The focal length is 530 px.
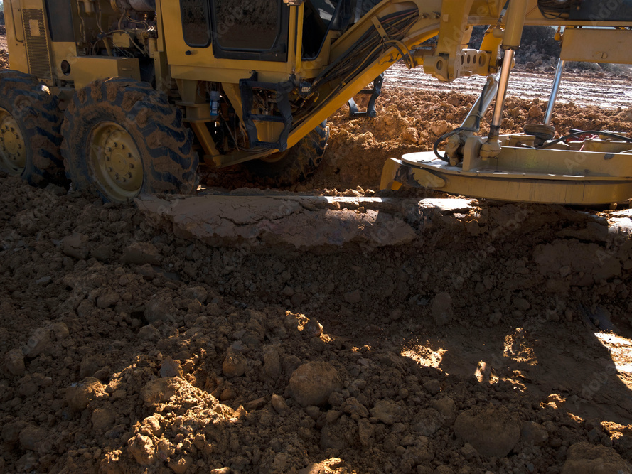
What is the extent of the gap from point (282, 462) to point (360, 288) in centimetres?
182

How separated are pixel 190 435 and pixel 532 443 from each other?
162cm

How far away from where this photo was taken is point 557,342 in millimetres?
3645

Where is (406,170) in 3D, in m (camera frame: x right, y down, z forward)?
(0.74, -0.55, 4.31)

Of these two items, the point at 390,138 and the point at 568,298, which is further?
the point at 390,138

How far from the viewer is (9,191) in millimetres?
5191

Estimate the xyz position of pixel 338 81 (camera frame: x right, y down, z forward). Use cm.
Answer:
(20, -136, 464)

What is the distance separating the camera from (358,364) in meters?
3.06

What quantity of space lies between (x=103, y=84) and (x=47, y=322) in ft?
7.87

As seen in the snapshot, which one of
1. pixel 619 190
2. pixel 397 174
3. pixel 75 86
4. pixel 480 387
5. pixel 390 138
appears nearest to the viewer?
pixel 480 387

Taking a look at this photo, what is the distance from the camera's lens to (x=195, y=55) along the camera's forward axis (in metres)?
4.87

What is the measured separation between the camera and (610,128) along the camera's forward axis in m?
7.03

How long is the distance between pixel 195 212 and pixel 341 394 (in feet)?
6.43

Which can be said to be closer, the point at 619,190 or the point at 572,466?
the point at 572,466

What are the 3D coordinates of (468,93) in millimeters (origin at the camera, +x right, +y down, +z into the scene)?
(2990, -2821, 10372)

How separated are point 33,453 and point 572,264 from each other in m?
3.69

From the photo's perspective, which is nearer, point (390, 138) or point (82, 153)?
point (82, 153)

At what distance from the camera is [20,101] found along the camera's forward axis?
17.7ft

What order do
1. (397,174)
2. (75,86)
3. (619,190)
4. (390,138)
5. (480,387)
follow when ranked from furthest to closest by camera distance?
(390,138)
(75,86)
(397,174)
(619,190)
(480,387)

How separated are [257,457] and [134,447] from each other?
54cm

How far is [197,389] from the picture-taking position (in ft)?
8.94

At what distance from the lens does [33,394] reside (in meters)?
2.81

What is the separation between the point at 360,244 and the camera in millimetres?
3958
